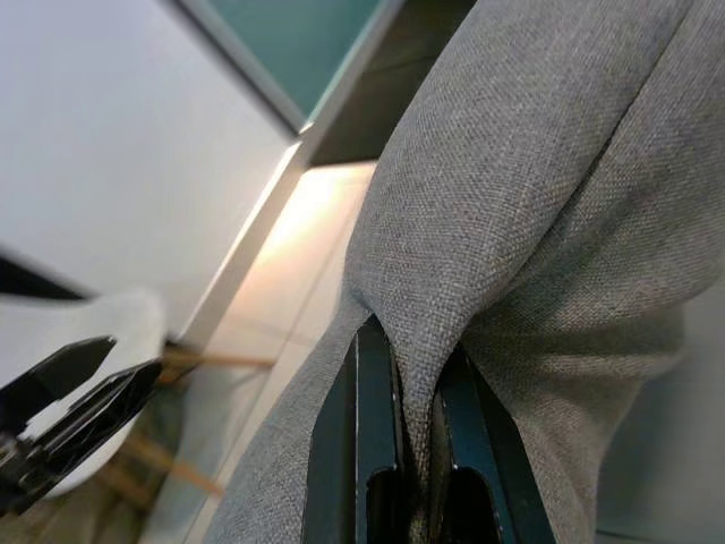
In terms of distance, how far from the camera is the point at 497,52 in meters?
0.09

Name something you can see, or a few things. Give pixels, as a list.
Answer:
- white chair (127,322)

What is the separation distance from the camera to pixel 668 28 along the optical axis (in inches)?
3.29

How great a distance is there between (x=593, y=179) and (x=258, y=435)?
99 mm

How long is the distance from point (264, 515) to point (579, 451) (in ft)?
0.27

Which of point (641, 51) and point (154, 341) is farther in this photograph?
point (154, 341)

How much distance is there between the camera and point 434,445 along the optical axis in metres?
0.07

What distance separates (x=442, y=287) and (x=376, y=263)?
0.70 inches

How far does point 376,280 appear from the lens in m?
0.09

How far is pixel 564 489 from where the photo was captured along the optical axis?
0.11m

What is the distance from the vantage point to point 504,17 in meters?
0.10

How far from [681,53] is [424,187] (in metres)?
0.05

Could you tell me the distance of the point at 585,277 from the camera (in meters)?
0.10

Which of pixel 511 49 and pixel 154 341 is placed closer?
pixel 511 49

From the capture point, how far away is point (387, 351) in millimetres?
80

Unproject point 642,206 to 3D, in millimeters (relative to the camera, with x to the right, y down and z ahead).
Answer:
(54, -12, 88)

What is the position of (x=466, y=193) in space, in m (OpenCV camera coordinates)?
(0.019, -0.013, 0.083)

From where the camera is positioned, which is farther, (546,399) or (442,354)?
(546,399)
